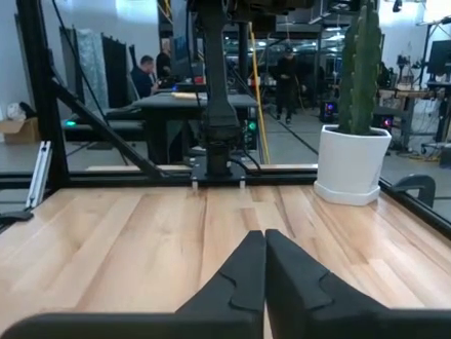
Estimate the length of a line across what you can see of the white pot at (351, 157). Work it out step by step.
Actual size ~ 13.3 cm
Opposite edges: (347, 203), (355, 136)
Apparent size = sqrt((355 - 347)**2 + (203 - 136)**2) = 67 px
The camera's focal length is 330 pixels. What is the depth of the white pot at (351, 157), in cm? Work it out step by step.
Distance = focal length * actual size / apparent size = 330 * 13.3 / 67 = 65.5 cm
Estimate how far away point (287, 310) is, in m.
0.08
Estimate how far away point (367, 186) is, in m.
0.65
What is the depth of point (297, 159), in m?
4.36
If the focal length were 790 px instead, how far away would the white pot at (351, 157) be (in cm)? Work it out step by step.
Distance = focal length * actual size / apparent size = 790 * 13.3 / 67 = 156.8 cm
